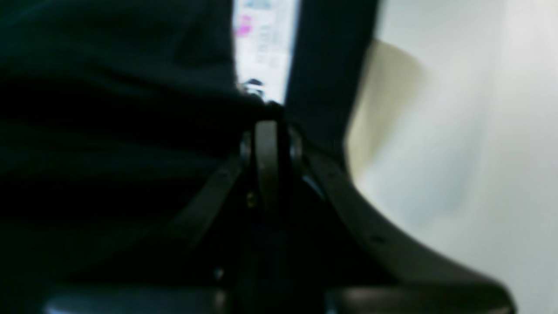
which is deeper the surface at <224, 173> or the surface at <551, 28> The surface at <551, 28> is further away.
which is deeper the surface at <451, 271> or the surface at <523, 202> The surface at <523, 202> is further away.
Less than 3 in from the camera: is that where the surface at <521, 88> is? no
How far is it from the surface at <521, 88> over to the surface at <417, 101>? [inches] Around 2.9 in, point to point.
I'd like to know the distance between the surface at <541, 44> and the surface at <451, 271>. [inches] They're about 8.3 in apart.
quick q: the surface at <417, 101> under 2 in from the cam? no
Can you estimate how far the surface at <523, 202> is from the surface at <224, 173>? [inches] Somewhere around 7.1 in.
